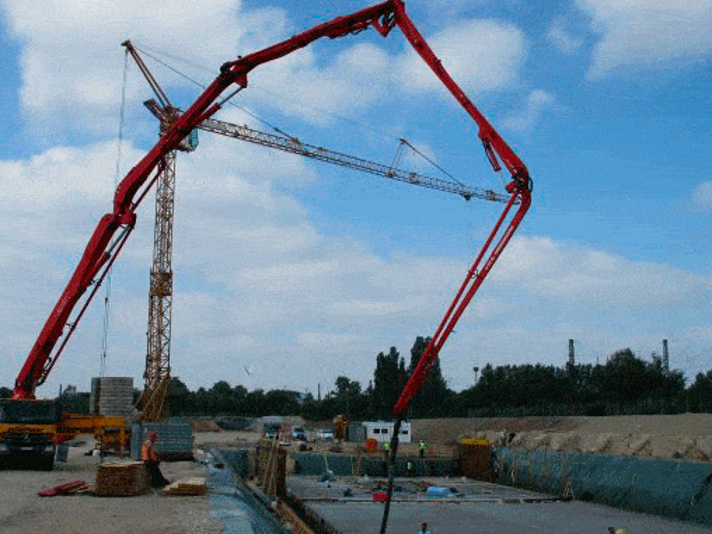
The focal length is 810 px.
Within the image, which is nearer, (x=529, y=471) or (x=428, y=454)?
(x=529, y=471)

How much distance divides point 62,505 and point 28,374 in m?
13.0

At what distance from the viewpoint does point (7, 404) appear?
2600cm

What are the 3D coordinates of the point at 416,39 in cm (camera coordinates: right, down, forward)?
(173, -655, 2376)

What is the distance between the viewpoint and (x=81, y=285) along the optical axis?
29.1m

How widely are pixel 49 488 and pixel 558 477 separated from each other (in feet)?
67.0

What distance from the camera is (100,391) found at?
38.2 metres

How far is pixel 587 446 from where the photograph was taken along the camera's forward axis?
3979 cm

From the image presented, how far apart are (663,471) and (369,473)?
60.3 feet

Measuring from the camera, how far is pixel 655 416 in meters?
54.2

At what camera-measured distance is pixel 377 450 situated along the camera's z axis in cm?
4956

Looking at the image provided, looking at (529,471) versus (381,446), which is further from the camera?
(381,446)

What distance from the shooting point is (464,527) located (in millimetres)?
23402

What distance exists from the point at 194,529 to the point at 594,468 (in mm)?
20415

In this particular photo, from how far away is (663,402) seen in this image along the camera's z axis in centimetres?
5750

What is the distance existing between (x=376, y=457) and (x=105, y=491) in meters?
25.5

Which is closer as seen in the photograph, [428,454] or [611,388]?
[428,454]

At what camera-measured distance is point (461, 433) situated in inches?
2931

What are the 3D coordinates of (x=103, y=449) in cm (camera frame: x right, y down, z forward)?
(-1002, 722, 3106)

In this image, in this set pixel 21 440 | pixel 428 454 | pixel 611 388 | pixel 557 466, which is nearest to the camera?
pixel 21 440

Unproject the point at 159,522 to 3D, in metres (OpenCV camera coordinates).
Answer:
(-3.84, 4.98, 15.31)

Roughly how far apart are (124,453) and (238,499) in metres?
12.9

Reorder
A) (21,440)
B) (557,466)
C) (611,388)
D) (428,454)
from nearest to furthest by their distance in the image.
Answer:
(21,440) → (557,466) → (428,454) → (611,388)
